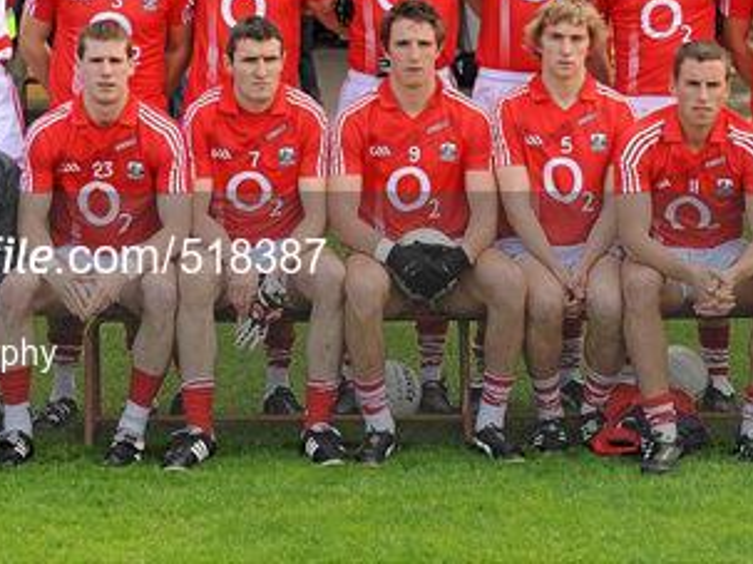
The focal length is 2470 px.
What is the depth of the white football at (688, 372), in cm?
889.1
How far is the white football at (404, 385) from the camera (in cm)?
873.4
